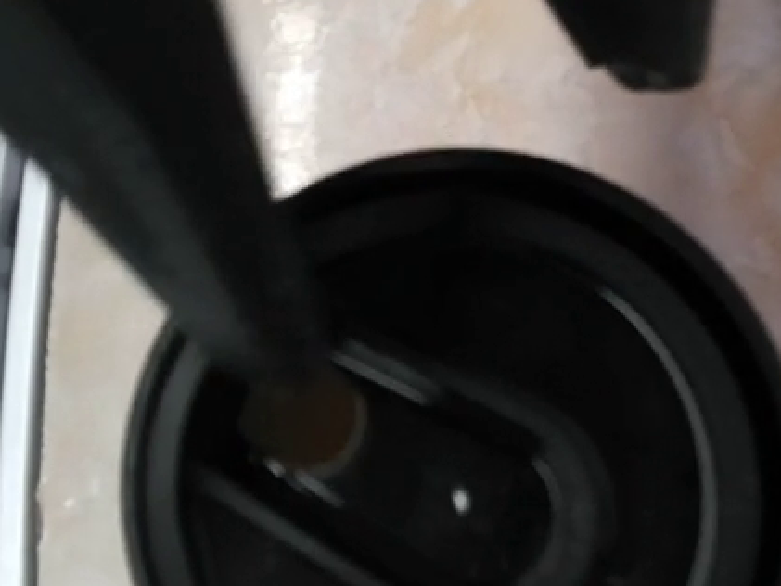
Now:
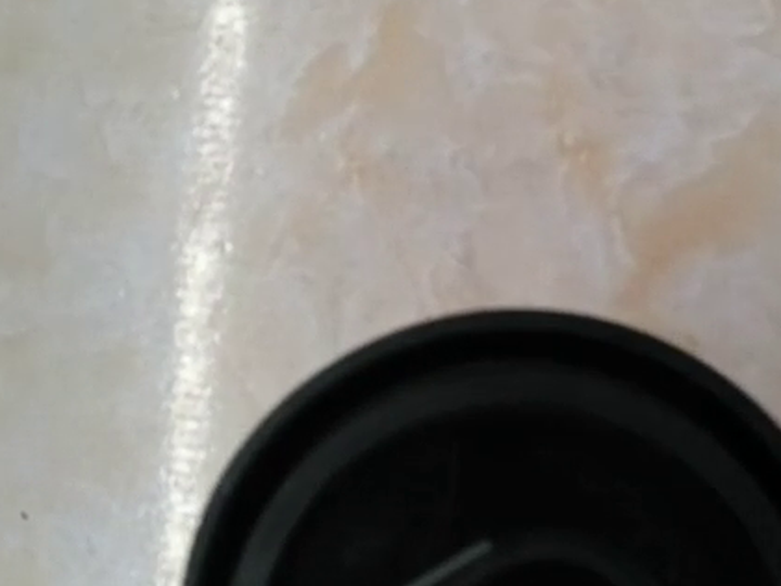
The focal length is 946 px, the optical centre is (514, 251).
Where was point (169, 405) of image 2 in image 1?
hidden
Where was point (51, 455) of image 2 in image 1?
hidden
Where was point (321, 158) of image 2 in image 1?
[438, 88]
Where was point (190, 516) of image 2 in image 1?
hidden
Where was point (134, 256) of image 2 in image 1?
hidden
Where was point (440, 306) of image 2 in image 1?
hidden
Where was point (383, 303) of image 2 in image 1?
hidden
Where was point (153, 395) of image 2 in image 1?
hidden
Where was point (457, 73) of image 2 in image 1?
hidden
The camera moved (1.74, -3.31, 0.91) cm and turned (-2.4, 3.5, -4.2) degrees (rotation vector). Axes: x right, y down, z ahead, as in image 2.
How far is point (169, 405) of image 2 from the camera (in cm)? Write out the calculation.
Match in image 1: hidden, so can't triangulate
Depth by eye ≈ 23.0 cm
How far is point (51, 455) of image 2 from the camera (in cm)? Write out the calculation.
Match in image 1: hidden, so can't triangulate
Depth by eye ≈ 22.7 cm
